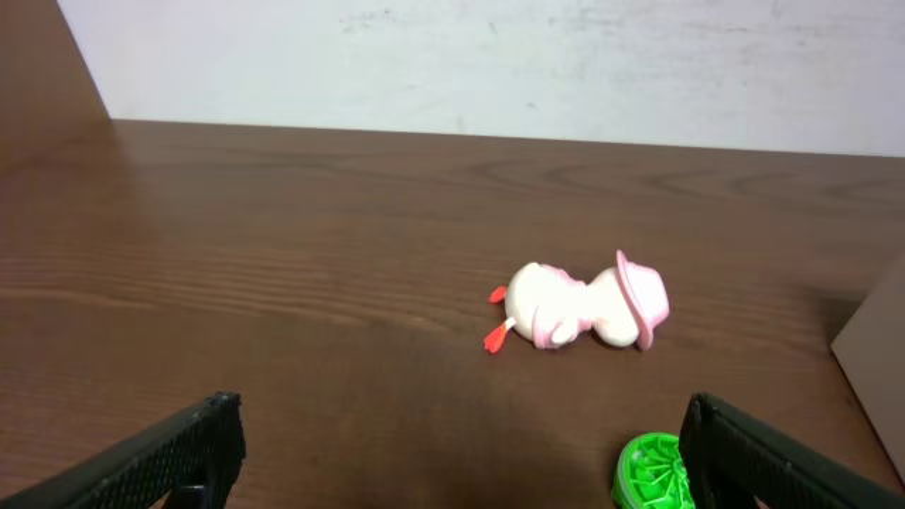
Operator: Compute the lateral displacement of the pink duck toy at (557, 306) from the center of the fingertips. [mm]
Robot: right 66 mm
Operator: What's the lateral misalignment of the green round toy at (652, 475) relative to the jaws in mm?
Robot: right 96 mm
Operator: up or down in the cam view to aim at the green round toy at (652, 475)
Robot: down
Operator: How much farther forward along the gripper's axis is the green round toy at (652, 475) than the fingertips in mm?
Robot: approx. 80 mm
Operator: Camera distance of the pink duck toy at (557, 306) in mm?
Robot: approx. 298 mm
